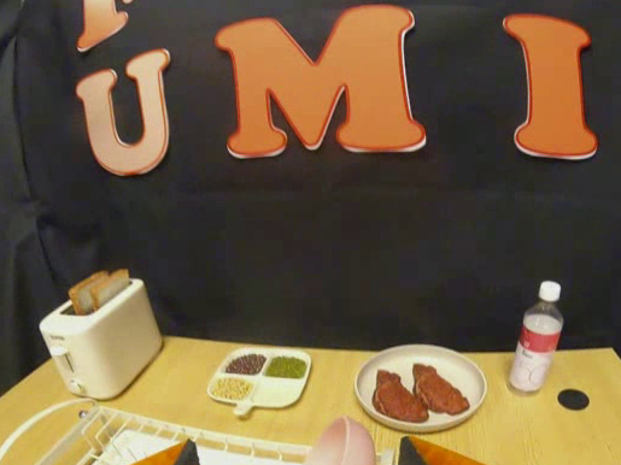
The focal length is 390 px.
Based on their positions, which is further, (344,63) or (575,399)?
(344,63)

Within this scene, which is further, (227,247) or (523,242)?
(227,247)

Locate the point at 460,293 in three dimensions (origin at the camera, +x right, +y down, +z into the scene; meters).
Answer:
(0.263, 0.115, 0.649)

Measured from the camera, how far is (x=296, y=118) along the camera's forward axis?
25.38 inches

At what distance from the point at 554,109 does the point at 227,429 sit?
735 millimetres

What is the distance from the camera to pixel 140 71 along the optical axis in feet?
2.28

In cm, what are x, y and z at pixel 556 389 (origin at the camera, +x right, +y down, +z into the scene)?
(37.7, 25.3, 46.5)

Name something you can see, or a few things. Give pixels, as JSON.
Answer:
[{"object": "white dish rack", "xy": [78, 445]}]

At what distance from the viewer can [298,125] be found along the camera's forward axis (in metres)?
0.65

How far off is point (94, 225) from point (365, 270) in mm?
643

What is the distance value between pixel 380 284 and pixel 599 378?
1.430ft

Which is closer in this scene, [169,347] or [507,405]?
[507,405]

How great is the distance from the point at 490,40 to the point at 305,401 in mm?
700

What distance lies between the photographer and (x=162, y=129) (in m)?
0.72

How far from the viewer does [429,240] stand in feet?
2.10

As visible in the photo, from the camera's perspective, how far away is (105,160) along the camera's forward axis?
785 mm

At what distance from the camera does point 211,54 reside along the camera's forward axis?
0.65 metres

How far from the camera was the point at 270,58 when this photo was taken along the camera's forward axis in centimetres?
62.3
